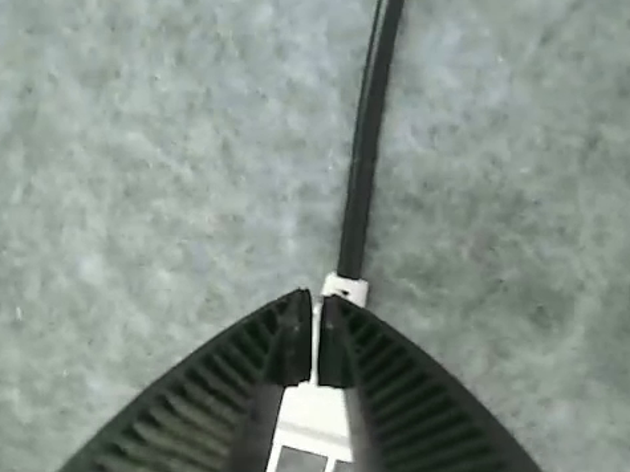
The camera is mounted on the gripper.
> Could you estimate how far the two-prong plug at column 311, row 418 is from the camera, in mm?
136
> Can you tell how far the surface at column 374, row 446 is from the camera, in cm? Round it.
9
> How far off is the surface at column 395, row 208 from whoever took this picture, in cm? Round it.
13
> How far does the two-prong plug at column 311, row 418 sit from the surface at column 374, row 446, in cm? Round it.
5
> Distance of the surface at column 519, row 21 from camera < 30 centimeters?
yes
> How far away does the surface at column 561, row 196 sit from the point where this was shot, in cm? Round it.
13
